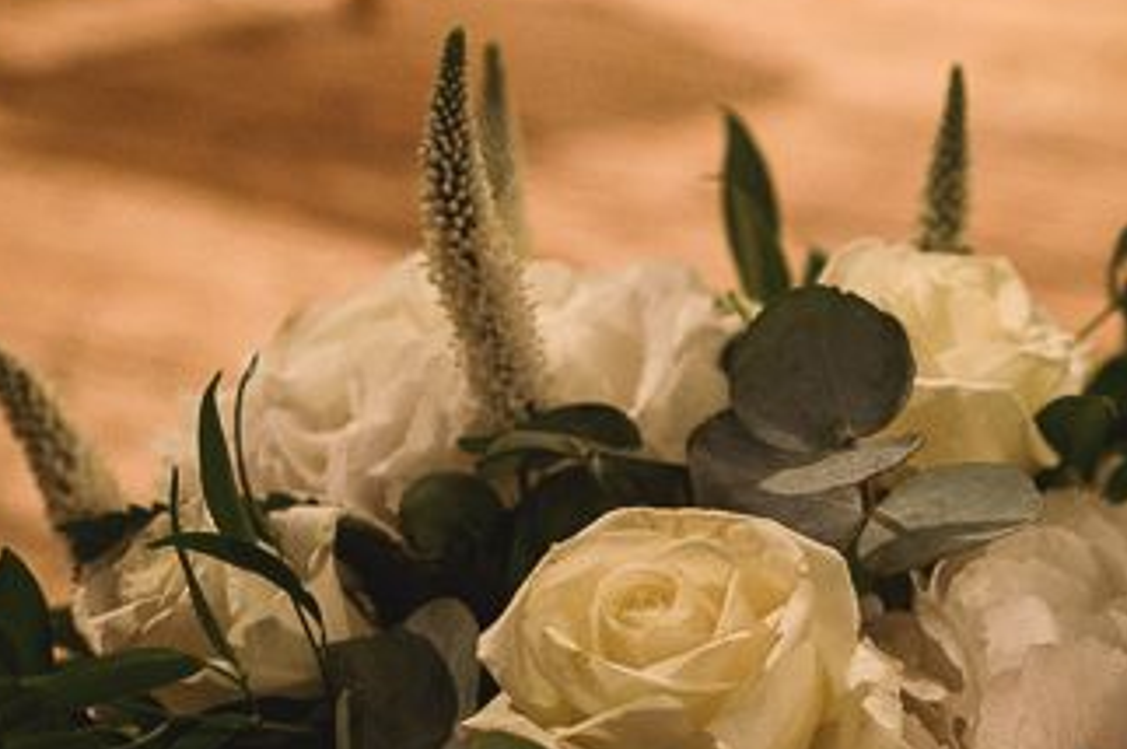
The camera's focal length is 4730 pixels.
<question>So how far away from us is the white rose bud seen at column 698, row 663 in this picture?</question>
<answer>0.741 m</answer>
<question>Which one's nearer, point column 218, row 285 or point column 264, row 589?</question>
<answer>point column 264, row 589</answer>
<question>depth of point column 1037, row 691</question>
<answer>0.769 m</answer>
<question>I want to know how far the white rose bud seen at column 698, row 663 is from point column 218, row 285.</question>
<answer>0.990 m</answer>
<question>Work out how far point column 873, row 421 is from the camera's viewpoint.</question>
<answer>0.797 m</answer>
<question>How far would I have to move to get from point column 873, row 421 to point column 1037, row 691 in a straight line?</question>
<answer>0.060 m</answer>
